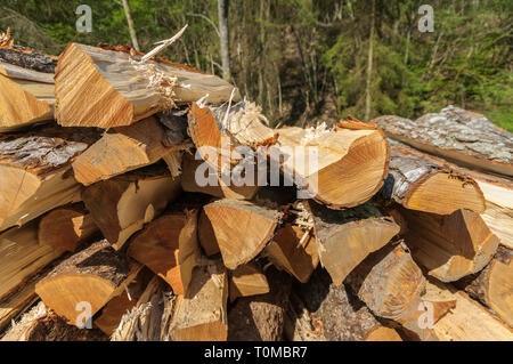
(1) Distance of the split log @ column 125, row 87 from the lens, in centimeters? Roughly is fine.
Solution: It's 49 cm away.
